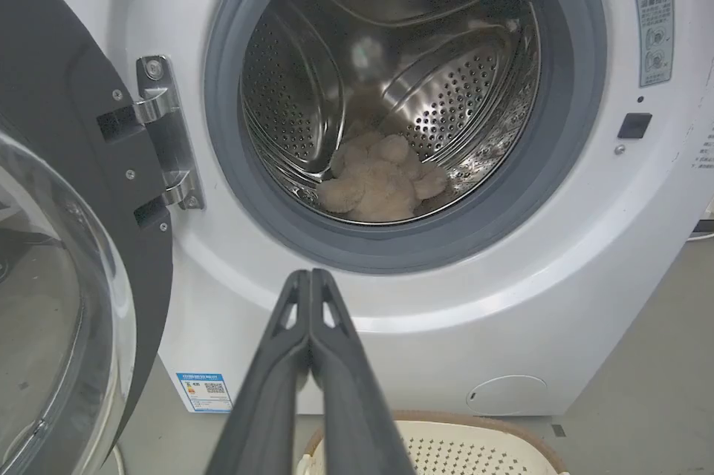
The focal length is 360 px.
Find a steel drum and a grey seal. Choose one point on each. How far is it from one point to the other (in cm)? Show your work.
Steel drum: pixel (437, 96), depth ≈ 64.6 cm
Grey seal: pixel (400, 252), depth ≈ 40.9 cm
Gap in the image plane ≈ 30.7 cm
Depth gap = 64.6 − 40.9 = 23.7 cm
Straight-line distance = √(gap in the image plane² + depth gap²) = √(30.7² + 23.7²) = 38.8 cm
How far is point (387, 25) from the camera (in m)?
0.579
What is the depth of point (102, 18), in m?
0.262
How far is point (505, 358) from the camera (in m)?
0.470
